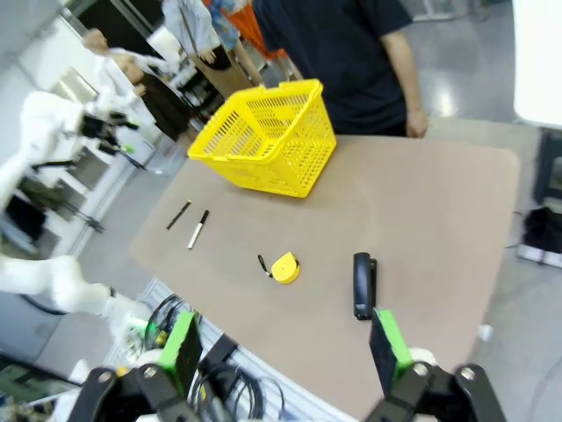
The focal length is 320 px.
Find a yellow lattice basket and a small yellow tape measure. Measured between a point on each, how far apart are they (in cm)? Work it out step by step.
Yellow lattice basket: at (277, 160), depth ≈ 65.9 cm
Small yellow tape measure: at (285, 270), depth ≈ 66.7 cm
Gap in the image plane ≈ 23.1 cm
Depth gap = 66.7 - 65.9 = 0.8 cm
Total distance = √(gap in the image plane² + depth gap²) = √(23.1² + 0.8²) = 23.1 cm
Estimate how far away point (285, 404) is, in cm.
65.5
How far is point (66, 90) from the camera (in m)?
3.357
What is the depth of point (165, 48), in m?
2.870
